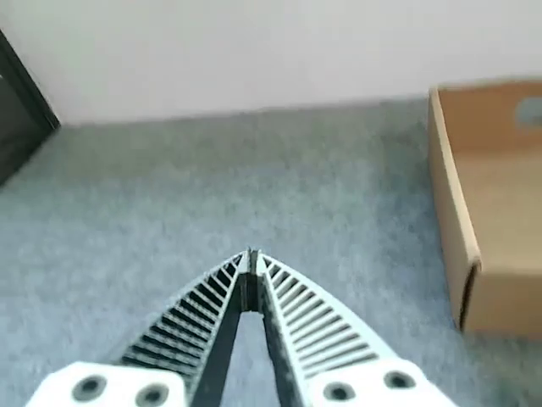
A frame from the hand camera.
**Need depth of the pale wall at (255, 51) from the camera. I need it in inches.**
Seen from the camera, the pale wall at (255, 51) lies at a depth of 17.5 inches.

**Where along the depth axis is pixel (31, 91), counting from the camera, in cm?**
The camera sees pixel (31, 91) at a depth of 52.5 centimetres.

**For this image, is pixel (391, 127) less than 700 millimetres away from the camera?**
Yes.

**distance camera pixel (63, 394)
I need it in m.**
Looking through the camera, pixel (63, 394) is about 0.067 metres away.

